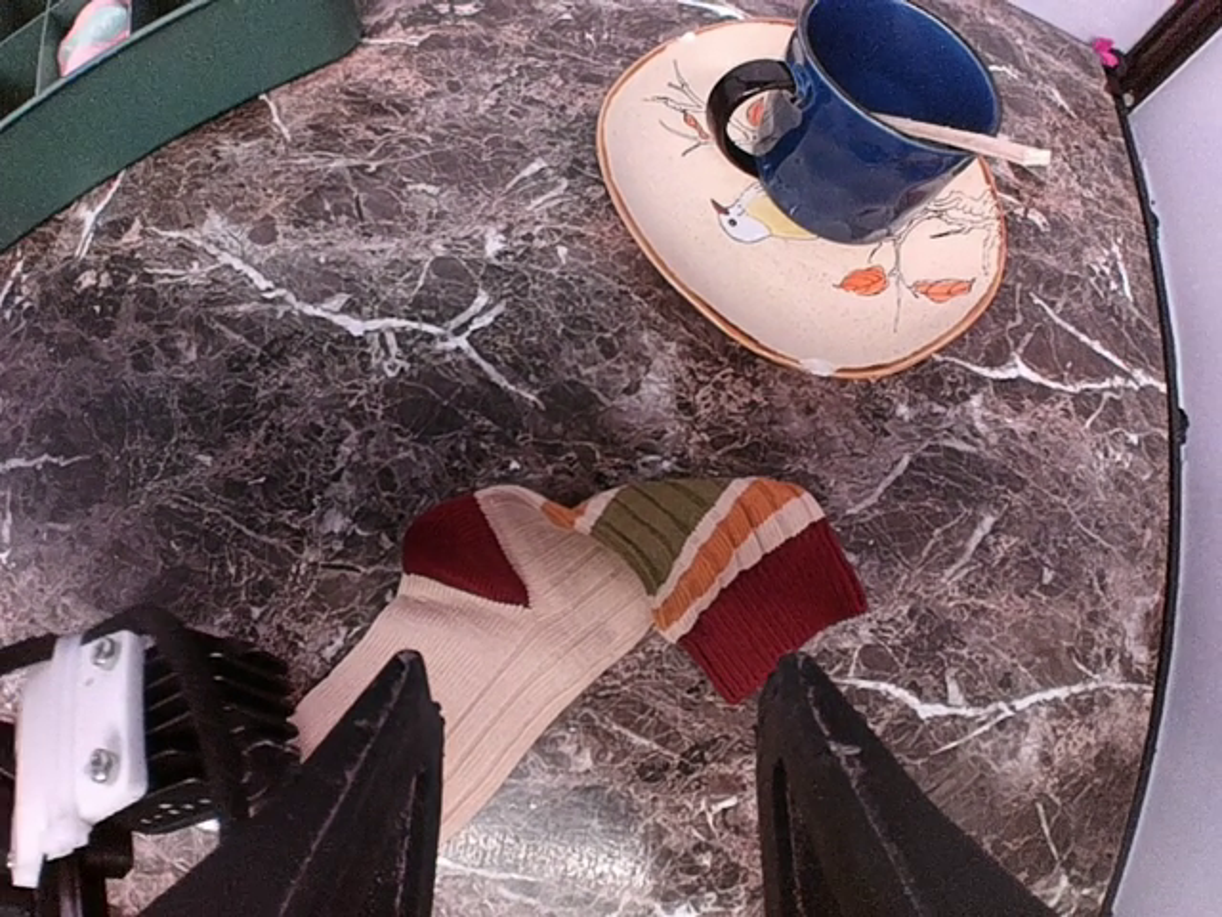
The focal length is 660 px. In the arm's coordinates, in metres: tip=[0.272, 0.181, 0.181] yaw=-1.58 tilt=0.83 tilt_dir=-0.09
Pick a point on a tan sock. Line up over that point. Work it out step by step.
Tan sock: at (516, 606)
Going straight down, the gripper lands at: (564, 634)
Gap right in the picture ≈ -0.018 m
Gap up in the picture ≈ 0.010 m
Picture right, in the arm's axes = (cos(yaw), sin(yaw)) = (cos(-1.58), sin(-1.58)) = (-0.009, -1.000)
Picture up, in the arm's axes = (-sin(yaw), cos(yaw)) = (1.000, -0.009)
Move = gap right * picture right + gap up * picture up = -0.018 * (-0.009, -1.000) + 0.010 * (1.000, -0.009) = (0.010, 0.018) m
Goal = tip + move = (0.272, 0.181) + (0.010, 0.018) = (0.282, 0.199) m
Length of the move = sqrt(0.010^2 + 0.018^2) = 0.021 m
Already lined up (within 0.02 m)? 0.021 >= 0.02, so no
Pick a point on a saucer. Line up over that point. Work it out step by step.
Saucer: at (821, 306)
Going straight down, the gripper lands at: (564, 634)
Gap right in the picture ≈ 0.110 m
Gap up in the picture ≈ 0.135 m
Picture right, in the arm's axes = (cos(yaw), sin(yaw)) = (cos(-1.58), sin(-1.58)) = (-0.009, -1.000)
Picture up, in the arm's axes = (-sin(yaw), cos(yaw)) = (1.000, -0.009)
Move = gap right * picture right + gap up * picture up = 0.110 * (-0.009, -1.000) + 0.135 * (1.000, -0.009) = (0.134, -0.111) m
Goal = tip + move = (0.272, 0.181) + (0.134, -0.111) = (0.406, 0.070) m
Length of the move = sqrt(0.134^2 + (-0.111)^2) = 0.174 m
Already lined up (within 0.02 m)? 0.174 >= 0.02, so no
